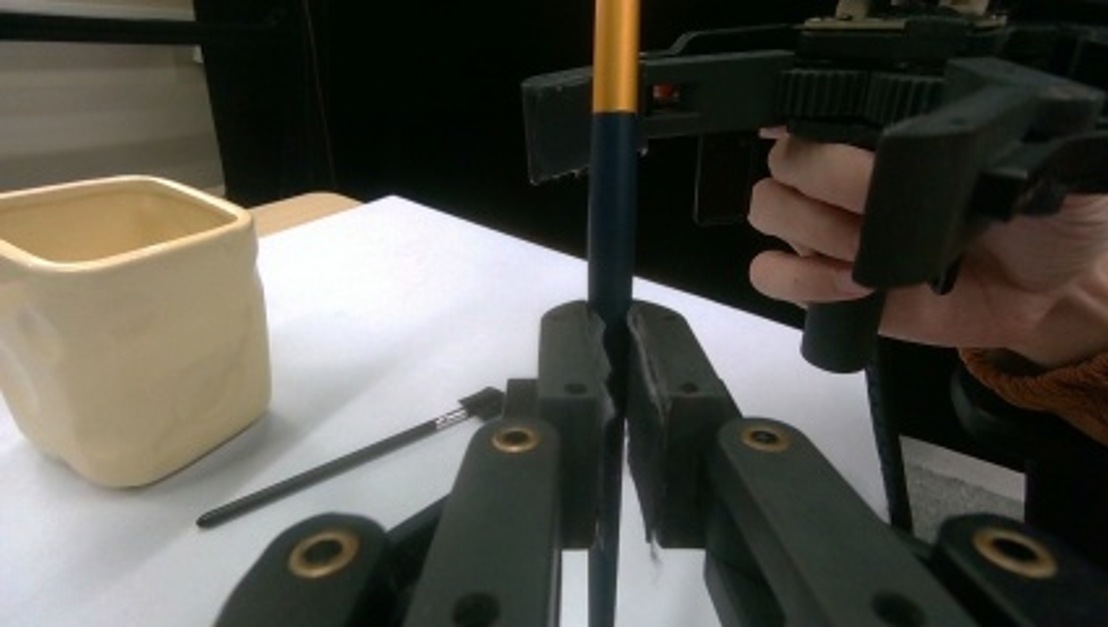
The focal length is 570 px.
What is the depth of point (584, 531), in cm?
7.5
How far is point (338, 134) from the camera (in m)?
1.338
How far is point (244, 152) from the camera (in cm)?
126.4
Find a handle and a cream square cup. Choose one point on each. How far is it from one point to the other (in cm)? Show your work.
Handle: at (840, 322), depth ≈ 18.9 cm
Cream square cup: at (137, 335), depth ≈ 21.0 cm
Gap across the image ≈ 25.2 cm
Depth gap = 21.0 − 18.9 = 2.1 cm
Straight-line distance = √(gap across the image² + depth gap²) = √(25.2² + 2.1²) = 25.3 cm
